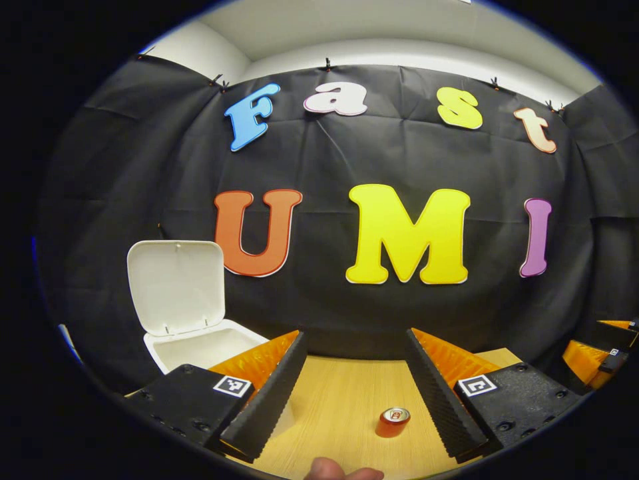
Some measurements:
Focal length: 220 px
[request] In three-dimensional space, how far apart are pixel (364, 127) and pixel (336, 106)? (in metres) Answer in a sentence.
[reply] The segment joining pixel (364, 127) and pixel (336, 106) has a length of 0.138 m.
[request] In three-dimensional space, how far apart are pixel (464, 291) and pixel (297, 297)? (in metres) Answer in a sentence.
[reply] The segment joining pixel (464, 291) and pixel (297, 297) has a length of 0.474 m.
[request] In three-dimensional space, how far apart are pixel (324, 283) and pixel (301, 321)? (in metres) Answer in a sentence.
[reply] The segment joining pixel (324, 283) and pixel (301, 321) has a length of 0.151 m.
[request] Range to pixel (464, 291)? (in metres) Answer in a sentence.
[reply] The range from the camera to pixel (464, 291) is 0.478 m.
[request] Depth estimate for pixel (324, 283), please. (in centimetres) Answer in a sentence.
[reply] Seen from the camera, pixel (324, 283) lies at a depth of 56.3 cm.
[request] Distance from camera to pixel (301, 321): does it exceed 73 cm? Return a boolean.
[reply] False
